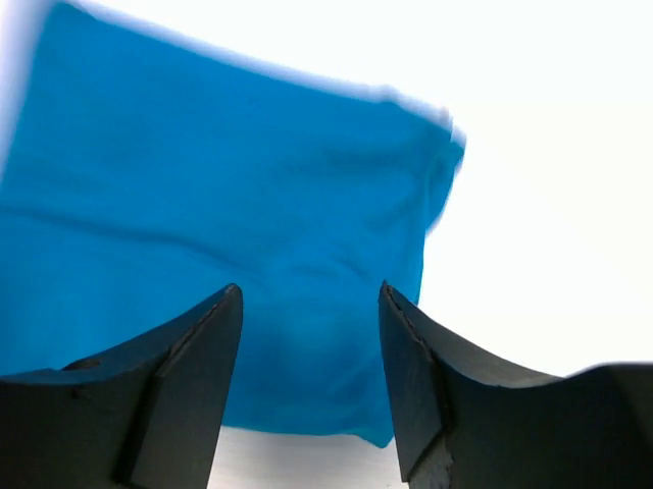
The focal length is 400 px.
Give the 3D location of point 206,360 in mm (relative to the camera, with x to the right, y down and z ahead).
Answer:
(-31, 29, 104)

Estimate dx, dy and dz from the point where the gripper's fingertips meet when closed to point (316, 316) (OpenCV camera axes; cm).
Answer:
(0.1, 1.8, 6.1)

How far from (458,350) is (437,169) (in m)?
0.169

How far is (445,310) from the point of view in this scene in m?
0.235

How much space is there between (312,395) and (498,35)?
0.838 ft

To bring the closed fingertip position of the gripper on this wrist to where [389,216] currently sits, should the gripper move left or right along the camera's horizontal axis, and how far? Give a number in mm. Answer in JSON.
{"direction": "right", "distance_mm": 42}

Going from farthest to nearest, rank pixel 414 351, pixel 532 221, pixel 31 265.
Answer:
pixel 532 221 → pixel 31 265 → pixel 414 351

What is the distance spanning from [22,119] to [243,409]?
0.615 feet

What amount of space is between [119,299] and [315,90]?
0.510ft

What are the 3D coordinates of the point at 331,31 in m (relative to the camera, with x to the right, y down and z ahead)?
(0.003, -0.142, 0.256)

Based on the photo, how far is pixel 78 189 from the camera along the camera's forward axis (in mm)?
206

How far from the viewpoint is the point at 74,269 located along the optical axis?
206 mm

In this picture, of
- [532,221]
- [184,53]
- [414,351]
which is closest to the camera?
[414,351]

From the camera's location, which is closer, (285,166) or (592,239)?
(285,166)

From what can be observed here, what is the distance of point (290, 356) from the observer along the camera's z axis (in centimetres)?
20.8

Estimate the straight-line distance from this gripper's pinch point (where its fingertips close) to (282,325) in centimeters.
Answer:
6.7

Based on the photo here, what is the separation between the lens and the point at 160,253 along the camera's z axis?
0.213m

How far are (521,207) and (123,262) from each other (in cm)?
23.3

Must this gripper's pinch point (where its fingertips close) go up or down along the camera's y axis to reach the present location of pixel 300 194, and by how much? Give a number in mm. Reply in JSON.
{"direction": "up", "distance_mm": 48}

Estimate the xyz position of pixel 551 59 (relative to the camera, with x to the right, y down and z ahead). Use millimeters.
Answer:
(148, -126, 261)

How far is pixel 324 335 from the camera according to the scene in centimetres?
20.9

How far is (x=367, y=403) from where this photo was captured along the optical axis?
0.683ft

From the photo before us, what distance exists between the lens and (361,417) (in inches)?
8.21

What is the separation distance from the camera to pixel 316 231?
218mm

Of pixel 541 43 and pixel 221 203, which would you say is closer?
pixel 221 203

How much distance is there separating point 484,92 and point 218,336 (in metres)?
0.231

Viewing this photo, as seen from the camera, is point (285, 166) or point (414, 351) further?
point (285, 166)
